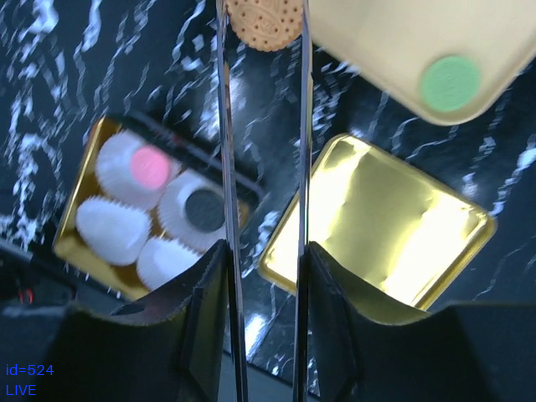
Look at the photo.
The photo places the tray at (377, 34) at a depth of 276 mm.
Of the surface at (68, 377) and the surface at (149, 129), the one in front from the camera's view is the surface at (68, 377).
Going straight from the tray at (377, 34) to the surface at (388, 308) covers 271 mm.
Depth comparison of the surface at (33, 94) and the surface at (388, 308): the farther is the surface at (33, 94).
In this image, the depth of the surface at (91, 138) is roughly 309 mm.
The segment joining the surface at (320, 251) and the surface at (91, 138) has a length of 276 mm.
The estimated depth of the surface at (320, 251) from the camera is 125 mm.
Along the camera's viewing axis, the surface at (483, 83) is 271 mm out.
